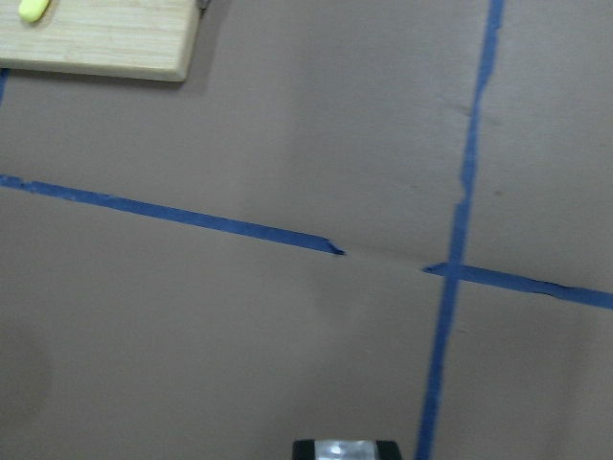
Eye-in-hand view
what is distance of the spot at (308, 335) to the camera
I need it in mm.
About 301 mm from the camera.

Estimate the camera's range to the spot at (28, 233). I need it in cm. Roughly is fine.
It's roughly 35 cm from the lens.

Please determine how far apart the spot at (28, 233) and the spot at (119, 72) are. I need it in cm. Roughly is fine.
It comes to 14 cm.

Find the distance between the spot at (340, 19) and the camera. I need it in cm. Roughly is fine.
33 cm, roughly.

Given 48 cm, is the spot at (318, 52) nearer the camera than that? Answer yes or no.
Yes

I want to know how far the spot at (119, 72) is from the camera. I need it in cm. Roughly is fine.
The camera is 35 cm from the spot at (119, 72).

